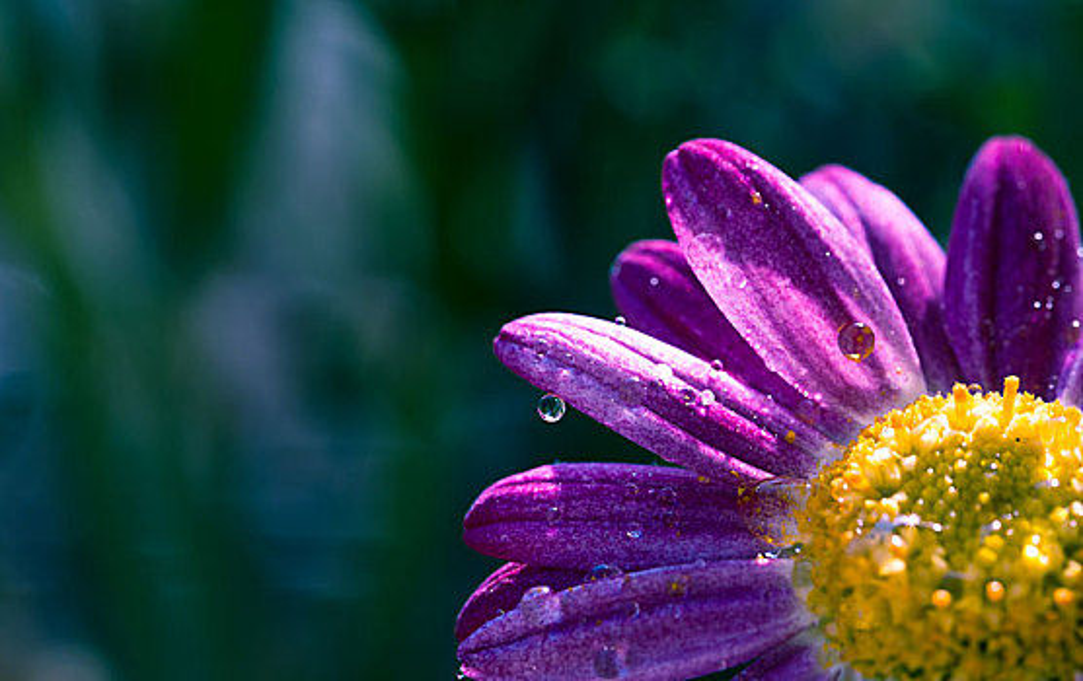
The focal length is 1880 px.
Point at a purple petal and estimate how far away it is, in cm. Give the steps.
Location: (659, 395)
Opposite edges: (503, 329), (815, 465)
Span in pixels = √((815 - 503)² + (465 - 329)²) = 340 px
Actual span ≈ 1.5 cm
Depth = focal length · actual span / span in pixels = 1880 · 1.5 / 340 = 8.3 cm
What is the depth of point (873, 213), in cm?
9.3
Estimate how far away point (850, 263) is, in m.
0.09
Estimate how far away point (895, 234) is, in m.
0.09
